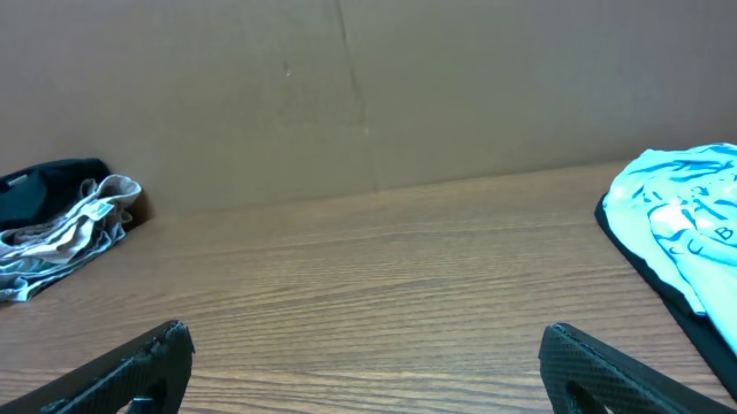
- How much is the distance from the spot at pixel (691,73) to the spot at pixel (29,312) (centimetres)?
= 96.6
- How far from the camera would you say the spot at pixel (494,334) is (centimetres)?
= 32.1
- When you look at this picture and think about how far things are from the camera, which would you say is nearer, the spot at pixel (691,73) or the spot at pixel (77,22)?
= spot at pixel (691,73)
